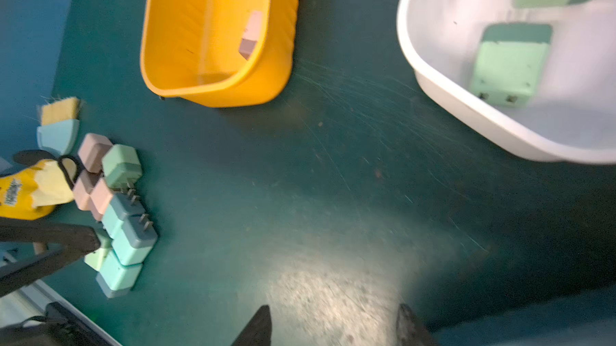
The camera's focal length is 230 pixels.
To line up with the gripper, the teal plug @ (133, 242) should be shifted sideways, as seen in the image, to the right.
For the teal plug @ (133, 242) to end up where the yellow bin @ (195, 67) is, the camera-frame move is 8 centimeters right, 21 centimeters up and 0 centimeters forward.
